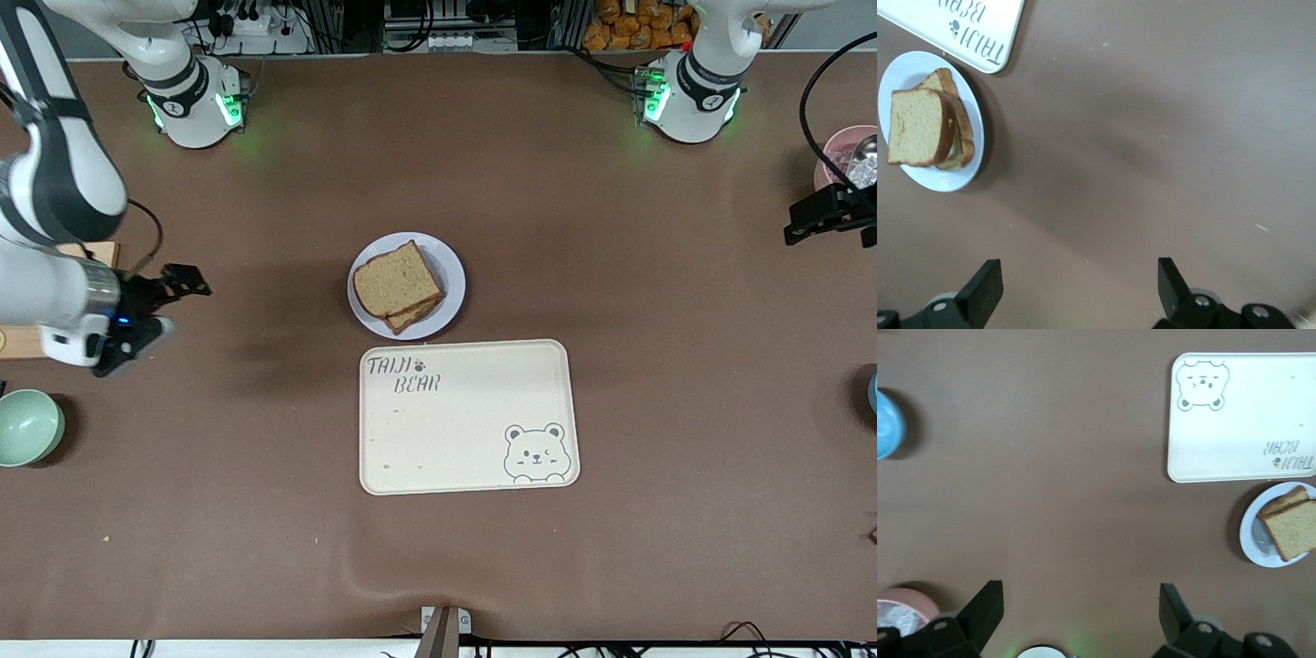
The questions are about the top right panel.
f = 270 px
Operator: Which side of the fingers is the plate @ [945, 179] on, and how far over?
A. 0.238 m to the right B. 0.238 m to the left
Robot: B
Operator: I need the approach-axis distance from the fingertips to the plate @ [945, 179].
A. 0.582 m B. 0.275 m C. 1.229 m D. 0.130 m
Robot: B
